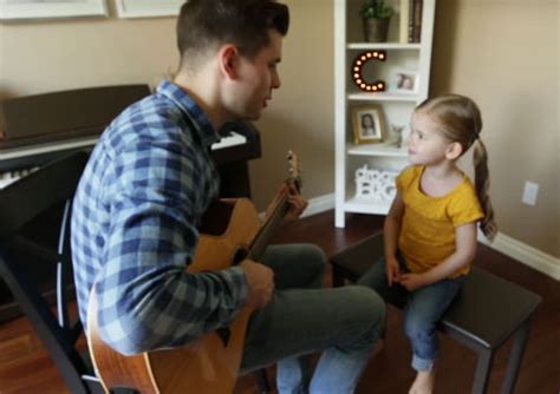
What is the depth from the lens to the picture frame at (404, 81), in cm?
237.7
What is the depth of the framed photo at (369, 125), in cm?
249.6
